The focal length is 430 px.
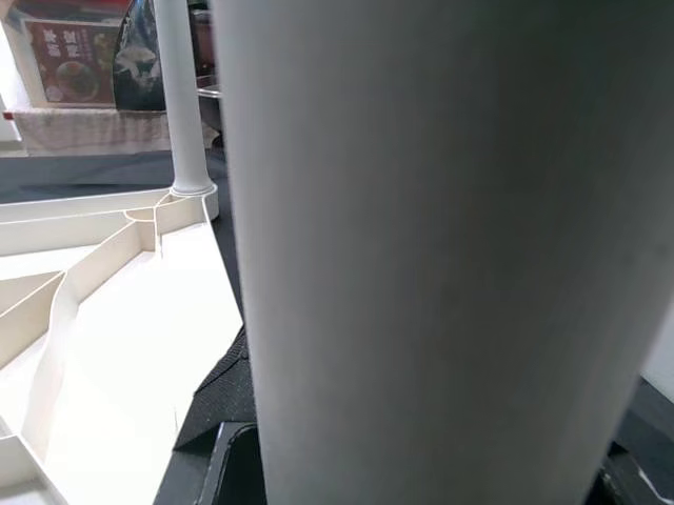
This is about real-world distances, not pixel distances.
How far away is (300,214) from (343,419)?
0.03 meters

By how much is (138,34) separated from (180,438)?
3.932ft

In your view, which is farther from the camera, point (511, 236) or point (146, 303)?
point (146, 303)

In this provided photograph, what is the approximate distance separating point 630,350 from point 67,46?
130.2 centimetres

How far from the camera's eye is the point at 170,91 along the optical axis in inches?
17.93

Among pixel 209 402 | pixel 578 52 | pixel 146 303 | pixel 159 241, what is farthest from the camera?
pixel 159 241

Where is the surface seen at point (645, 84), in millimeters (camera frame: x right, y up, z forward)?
(27, 14, 38)

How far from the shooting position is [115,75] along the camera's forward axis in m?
1.05

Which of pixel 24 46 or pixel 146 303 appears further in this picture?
pixel 24 46

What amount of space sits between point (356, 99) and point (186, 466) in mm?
55

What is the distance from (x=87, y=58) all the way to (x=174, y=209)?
84.2 cm

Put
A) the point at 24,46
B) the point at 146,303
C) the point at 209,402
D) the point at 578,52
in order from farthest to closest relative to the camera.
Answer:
the point at 24,46 → the point at 146,303 → the point at 209,402 → the point at 578,52

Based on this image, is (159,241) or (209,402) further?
(159,241)

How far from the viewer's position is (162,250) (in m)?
0.42

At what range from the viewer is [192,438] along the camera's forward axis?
0.208ft

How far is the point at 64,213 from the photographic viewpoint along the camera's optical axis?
1.491 ft

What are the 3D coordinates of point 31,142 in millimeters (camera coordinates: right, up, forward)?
(-768, 249, 1076)

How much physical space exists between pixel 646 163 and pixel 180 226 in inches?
18.49

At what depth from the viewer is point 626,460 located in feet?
0.21

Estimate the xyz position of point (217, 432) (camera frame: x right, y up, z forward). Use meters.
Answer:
(-0.018, -0.029, 0.063)

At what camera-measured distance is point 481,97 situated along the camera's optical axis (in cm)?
3.8

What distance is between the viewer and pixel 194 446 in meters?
0.06

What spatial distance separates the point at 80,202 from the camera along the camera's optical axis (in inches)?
18.01
